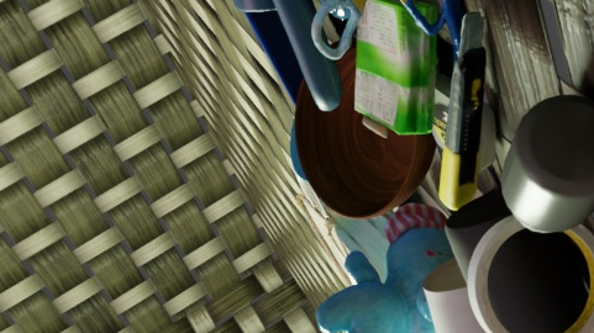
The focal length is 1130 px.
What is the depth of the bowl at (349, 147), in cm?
94.0
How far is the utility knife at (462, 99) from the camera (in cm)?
76.5
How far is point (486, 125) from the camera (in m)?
0.822
